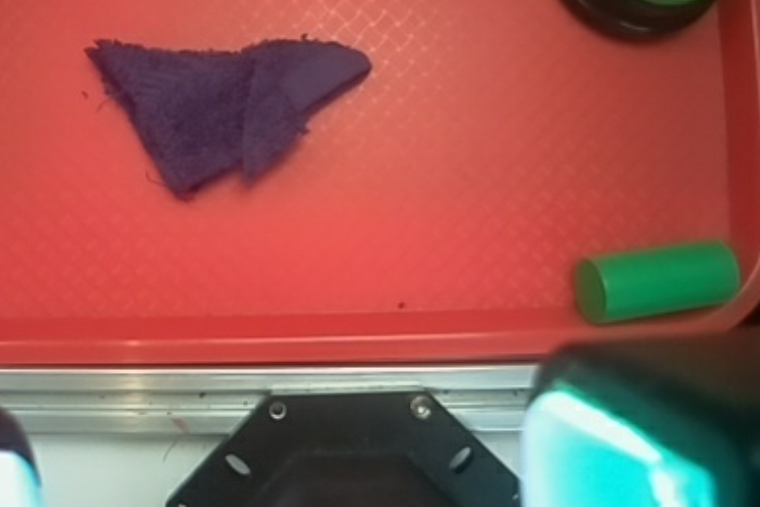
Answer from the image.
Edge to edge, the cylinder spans 2.8 cm.
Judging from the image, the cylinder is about 7.1 cm long.
